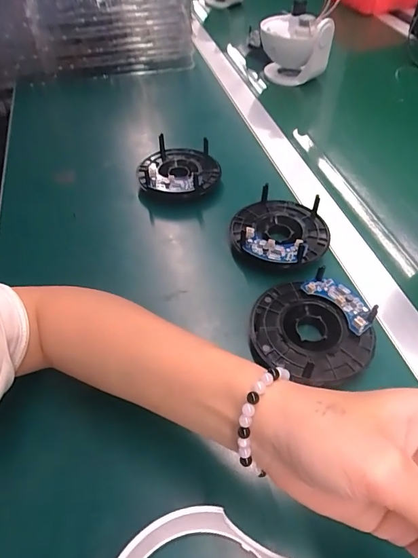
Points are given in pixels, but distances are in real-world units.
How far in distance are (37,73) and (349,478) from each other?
2.512 ft

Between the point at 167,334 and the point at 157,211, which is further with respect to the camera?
the point at 157,211

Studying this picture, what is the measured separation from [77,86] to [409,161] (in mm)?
793

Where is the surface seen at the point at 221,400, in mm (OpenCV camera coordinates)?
(6, 60, 191)

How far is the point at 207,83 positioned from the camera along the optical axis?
637mm

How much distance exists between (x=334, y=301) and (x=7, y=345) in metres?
0.253

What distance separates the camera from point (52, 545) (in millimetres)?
247

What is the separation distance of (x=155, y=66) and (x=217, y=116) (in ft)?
0.614

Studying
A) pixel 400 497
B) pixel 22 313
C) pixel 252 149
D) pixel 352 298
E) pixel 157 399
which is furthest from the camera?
pixel 252 149

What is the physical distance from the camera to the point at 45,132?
0.746 meters

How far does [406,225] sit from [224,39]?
78.3 centimetres

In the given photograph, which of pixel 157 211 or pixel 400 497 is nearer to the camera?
pixel 400 497

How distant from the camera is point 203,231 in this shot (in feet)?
1.436

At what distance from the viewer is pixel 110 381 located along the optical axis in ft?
0.840

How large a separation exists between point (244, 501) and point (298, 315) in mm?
156

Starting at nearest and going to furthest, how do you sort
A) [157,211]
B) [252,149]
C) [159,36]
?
[157,211] < [252,149] < [159,36]

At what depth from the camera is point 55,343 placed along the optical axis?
0.268 metres

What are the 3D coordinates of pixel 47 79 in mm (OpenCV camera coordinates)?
(-281, -349, 673)

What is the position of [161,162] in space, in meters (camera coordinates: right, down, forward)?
(-0.060, -0.147, 0.487)

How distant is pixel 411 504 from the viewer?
0.132m

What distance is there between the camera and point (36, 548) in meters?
0.246

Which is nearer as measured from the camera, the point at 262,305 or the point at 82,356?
the point at 82,356

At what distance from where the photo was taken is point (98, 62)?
673 mm
